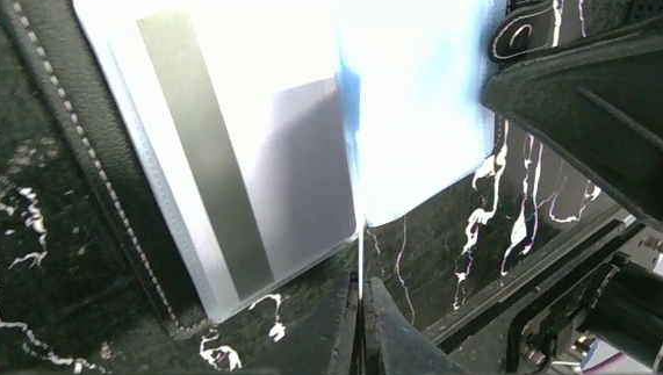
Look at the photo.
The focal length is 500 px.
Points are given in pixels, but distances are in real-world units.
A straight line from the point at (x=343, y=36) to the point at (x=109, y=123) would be 6.9 centimeters long.
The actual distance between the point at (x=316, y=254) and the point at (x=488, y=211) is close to 10.1 centimeters.
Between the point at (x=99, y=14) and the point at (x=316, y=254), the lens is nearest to the point at (x=99, y=14).
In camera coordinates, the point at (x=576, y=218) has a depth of 30.4 centimeters.
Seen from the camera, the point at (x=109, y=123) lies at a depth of 12.7 centimeters.
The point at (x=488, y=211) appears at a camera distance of 24.0 centimeters.
